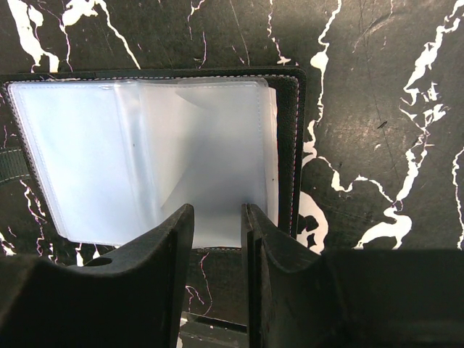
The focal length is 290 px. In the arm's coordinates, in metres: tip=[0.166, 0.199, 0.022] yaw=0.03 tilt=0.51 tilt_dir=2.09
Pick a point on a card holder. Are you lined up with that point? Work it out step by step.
Card holder: at (90, 138)
Where the gripper would land: (219, 203)
Error right in the picture ≈ -0.067 m
Error up in the picture ≈ 0.034 m
Picture right, in the arm's axes = (cos(yaw), sin(yaw)) = (cos(0.03), sin(0.03)) = (1.000, 0.030)
Picture up, in the arm's axes = (-sin(yaw), cos(yaw)) = (-0.030, 1.000)
Move = error right × picture right + error up × picture up = -0.067 × (1.000, 0.030) + 0.034 × (-0.030, 1.000) = (-0.068, 0.032) m
Goal = tip + move = (0.166, 0.199) + (-0.068, 0.032) = (0.098, 0.231) m
Length of the move = √((-0.068)² + 0.032²) = 0.075 m
Lined up (within 0.02 m)? 0.075 ≥ 0.02, so no
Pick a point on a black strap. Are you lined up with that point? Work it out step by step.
Black strap: at (13, 167)
Where the gripper would land: (219, 203)
Error right in the picture ≈ -0.137 m
Error up in the picture ≈ 0.006 m
Picture right, in the arm's axes = (cos(yaw), sin(yaw)) = (cos(0.03), sin(0.03)) = (1.000, 0.030)
Picture up, in the arm's axes = (-sin(yaw), cos(yaw)) = (-0.030, 1.000)
Move = error right × picture right + error up × picture up = -0.137 × (1.000, 0.030) + 0.006 × (-0.030, 1.000) = (-0.137, 0.002) m
Goal = tip + move = (0.166, 0.199) + (-0.137, 0.002) = (0.029, 0.201) m
Length of the move = √((-0.137)² + 0.002²) = 0.137 m
Lined up (within 0.02 m)? 0.137 ≥ 0.02, so no
